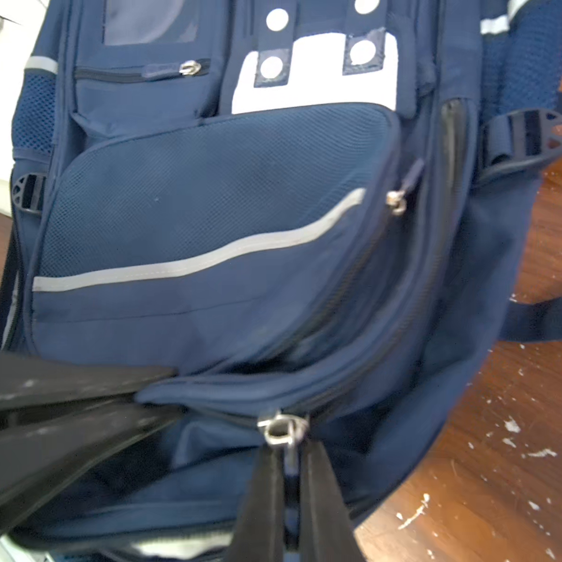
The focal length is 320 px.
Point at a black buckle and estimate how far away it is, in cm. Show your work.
Position in the image: (521, 143)
Edge pixels: (513, 112), (528, 168)
Size in the image = √((528 − 513)² + (168 − 112)²) = 58 px
Real size ≈ 2.5 cm
Distance from the camera = focal length × real size / size in the image = 320 × 2.5 / 58 = 13.8 cm
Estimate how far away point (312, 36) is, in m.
0.171
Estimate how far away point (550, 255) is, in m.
0.197
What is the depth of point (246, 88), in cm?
17.2
